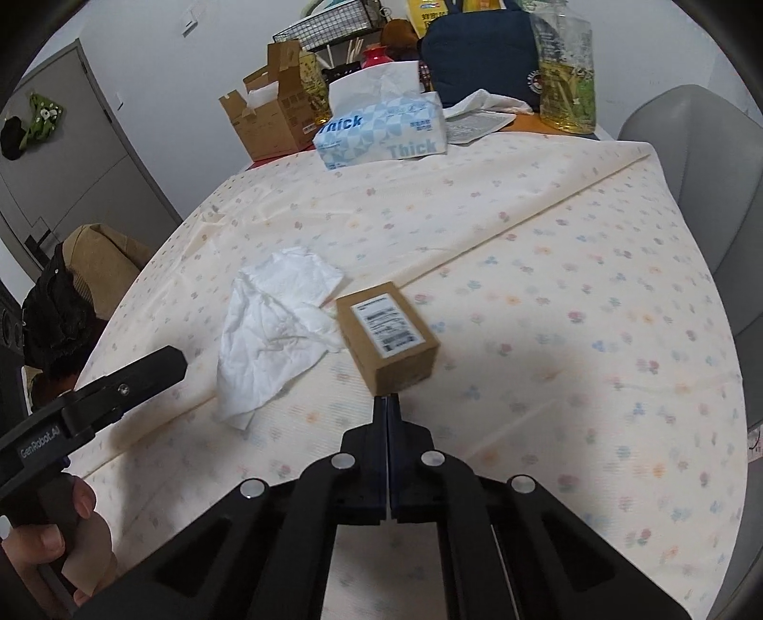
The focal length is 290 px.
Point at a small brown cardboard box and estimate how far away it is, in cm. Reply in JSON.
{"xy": [393, 347], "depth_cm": 12.0}
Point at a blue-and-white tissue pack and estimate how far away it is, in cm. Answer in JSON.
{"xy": [382, 119], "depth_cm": 24.0}
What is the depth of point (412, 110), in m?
0.229
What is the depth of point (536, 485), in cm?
6.4
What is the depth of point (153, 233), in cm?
124.0
